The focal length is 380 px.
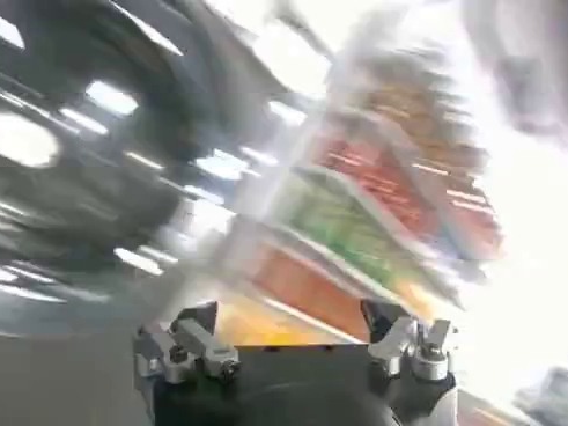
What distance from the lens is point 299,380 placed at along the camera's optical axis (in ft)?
0.44

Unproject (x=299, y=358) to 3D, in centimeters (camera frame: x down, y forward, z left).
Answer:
(5.6, 14.6, -0.6)

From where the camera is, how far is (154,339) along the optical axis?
142 millimetres

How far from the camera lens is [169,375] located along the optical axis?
0.425 feet

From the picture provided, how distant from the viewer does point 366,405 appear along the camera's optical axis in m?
0.12

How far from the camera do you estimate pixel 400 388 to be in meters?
0.13

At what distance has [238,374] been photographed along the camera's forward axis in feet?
0.45

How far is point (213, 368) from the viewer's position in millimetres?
132

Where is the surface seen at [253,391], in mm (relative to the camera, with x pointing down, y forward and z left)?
(61, 128, 10)

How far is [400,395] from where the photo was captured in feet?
0.42

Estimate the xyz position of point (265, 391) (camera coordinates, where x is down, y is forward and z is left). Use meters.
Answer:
(0.061, 0.128, 0.006)

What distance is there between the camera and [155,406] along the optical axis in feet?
0.40
